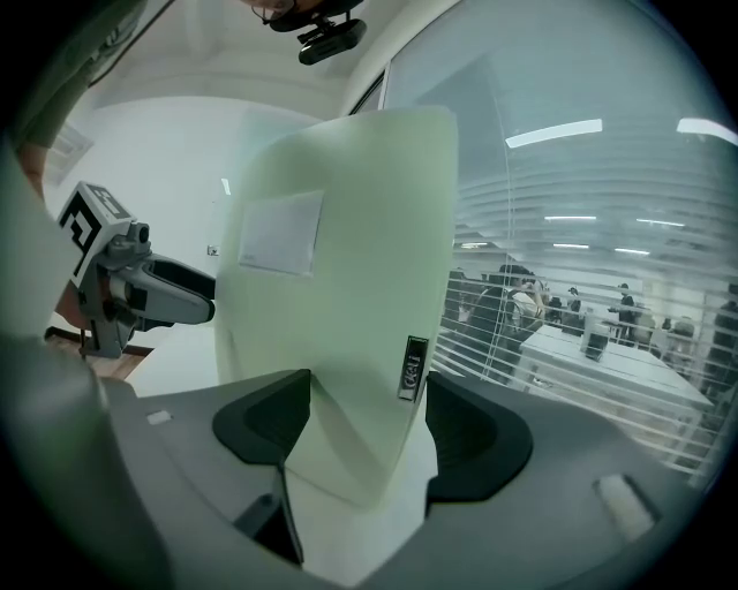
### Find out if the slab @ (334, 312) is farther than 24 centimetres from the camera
no

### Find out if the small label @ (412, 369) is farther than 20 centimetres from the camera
no

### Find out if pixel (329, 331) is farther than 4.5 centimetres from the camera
yes

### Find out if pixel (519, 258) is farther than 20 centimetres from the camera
yes

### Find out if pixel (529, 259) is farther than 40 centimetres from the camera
no

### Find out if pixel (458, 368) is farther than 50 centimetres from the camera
no

